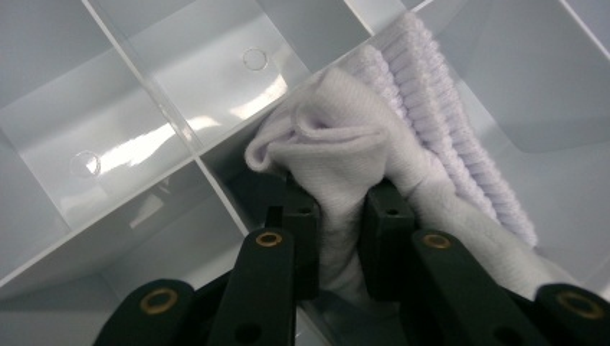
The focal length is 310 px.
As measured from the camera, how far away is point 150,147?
8.37 inches

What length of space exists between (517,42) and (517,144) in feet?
0.278

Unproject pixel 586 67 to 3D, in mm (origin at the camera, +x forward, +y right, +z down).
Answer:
(186, 168, -64)

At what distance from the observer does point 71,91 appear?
20.3cm

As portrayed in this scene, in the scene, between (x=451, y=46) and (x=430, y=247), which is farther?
(x=451, y=46)

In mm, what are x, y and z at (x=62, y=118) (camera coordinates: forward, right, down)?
(200, -156, -35)

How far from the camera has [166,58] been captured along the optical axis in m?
0.223

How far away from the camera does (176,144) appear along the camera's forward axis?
220mm

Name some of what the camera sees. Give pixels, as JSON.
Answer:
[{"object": "white cloth", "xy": [346, 144]}]

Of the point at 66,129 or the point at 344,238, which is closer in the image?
the point at 344,238

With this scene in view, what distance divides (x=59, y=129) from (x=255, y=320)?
0.217 m

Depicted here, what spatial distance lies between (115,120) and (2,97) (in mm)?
65

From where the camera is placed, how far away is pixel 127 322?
0.176 ft

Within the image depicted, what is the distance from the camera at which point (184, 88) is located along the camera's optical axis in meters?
0.217

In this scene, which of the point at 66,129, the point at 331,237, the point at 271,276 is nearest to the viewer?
the point at 271,276

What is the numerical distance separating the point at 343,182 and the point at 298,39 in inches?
6.90

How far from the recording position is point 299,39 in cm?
22.8

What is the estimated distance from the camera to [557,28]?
18.5 centimetres
